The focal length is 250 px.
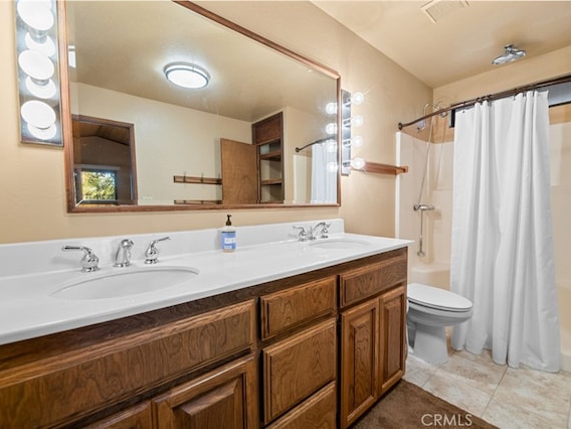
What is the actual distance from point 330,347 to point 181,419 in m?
0.59

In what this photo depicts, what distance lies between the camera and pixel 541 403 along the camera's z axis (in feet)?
4.47

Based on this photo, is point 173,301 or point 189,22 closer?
point 173,301

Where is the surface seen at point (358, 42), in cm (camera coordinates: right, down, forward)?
(55, -128, 190)

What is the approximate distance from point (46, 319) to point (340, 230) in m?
1.55

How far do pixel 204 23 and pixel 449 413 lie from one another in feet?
7.52

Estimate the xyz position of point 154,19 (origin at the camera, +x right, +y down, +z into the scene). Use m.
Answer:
(-0.56, -0.83, 1.09)

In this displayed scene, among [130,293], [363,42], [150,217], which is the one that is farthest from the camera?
[363,42]

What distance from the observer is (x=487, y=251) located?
1.84 metres

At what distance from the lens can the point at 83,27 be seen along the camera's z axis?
0.97m

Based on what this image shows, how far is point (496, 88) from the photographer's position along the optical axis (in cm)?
234

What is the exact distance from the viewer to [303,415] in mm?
958

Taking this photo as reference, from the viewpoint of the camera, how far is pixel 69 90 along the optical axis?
3.07 ft

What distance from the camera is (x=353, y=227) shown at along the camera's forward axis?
193 cm

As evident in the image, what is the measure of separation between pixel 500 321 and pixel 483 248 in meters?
0.51

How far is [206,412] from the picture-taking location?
704mm

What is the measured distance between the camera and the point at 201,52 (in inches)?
48.0

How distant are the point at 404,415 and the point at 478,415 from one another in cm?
38

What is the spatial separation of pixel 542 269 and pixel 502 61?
1.68 meters

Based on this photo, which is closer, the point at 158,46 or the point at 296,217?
the point at 158,46

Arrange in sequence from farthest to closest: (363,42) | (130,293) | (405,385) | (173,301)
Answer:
(363,42)
(405,385)
(130,293)
(173,301)

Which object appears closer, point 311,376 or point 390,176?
point 311,376

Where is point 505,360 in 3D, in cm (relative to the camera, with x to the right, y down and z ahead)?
(150, 99, 172)
